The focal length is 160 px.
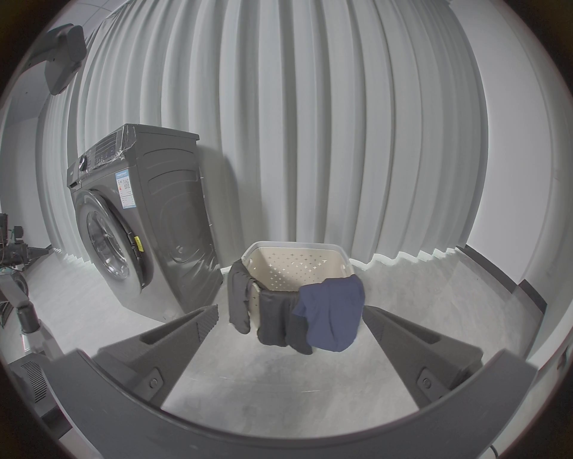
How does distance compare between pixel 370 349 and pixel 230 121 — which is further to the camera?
pixel 230 121

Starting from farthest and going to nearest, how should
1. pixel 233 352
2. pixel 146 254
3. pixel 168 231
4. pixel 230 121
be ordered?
pixel 230 121, pixel 233 352, pixel 168 231, pixel 146 254

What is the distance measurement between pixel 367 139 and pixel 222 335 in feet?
4.151

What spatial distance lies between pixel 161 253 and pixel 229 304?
0.294m

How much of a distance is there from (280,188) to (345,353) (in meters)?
0.846

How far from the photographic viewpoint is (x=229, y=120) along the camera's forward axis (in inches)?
27.43

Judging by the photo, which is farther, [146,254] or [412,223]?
[412,223]

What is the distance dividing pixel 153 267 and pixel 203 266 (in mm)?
290

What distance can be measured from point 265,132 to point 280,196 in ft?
1.189

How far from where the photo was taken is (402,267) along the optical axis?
964 mm

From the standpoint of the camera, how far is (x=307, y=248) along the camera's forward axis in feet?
2.124

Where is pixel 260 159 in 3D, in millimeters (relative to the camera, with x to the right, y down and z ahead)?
(-147, -400, 841)

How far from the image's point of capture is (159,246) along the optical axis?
1.378 ft

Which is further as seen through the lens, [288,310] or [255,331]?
[255,331]

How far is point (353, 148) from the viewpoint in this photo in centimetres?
73.6

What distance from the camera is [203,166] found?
0.759 meters

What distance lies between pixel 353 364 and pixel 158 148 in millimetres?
1050

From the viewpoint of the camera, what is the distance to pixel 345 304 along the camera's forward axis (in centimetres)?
38.6

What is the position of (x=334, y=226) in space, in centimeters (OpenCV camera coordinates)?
(30.6, -1.8, 96.4)

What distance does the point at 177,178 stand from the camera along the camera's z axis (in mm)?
504

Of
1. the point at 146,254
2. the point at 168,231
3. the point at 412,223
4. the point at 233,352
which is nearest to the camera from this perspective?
the point at 146,254

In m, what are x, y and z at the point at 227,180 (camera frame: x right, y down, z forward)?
(-0.348, -0.288, 0.862)

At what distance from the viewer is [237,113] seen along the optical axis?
65.6 centimetres
